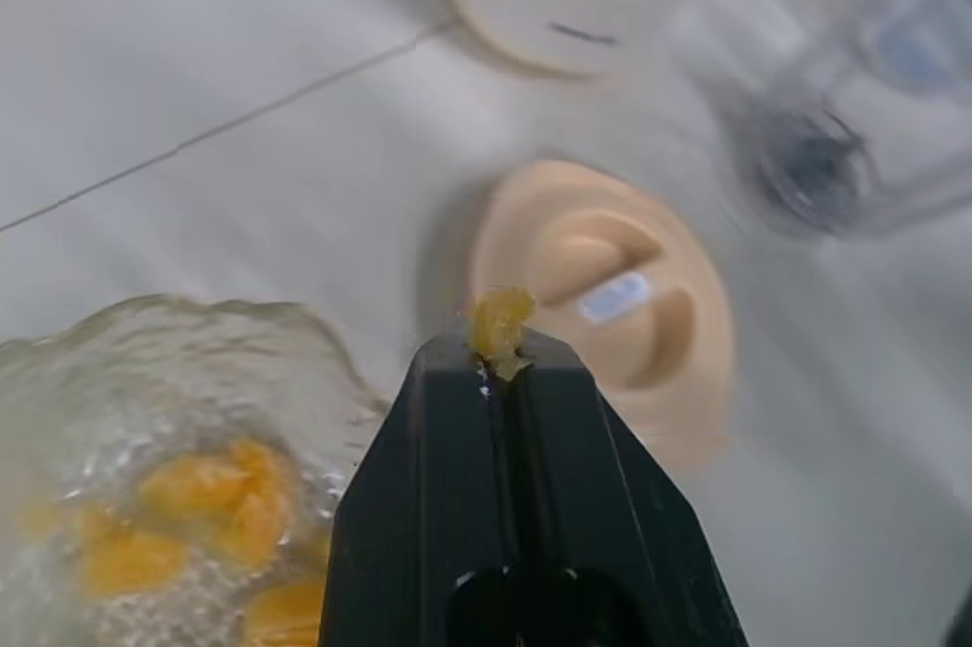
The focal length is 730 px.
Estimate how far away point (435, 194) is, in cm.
32.4
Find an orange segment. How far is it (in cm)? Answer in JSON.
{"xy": [131, 562], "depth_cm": 21.4}
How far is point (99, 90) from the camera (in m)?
0.291
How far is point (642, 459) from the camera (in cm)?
6.9
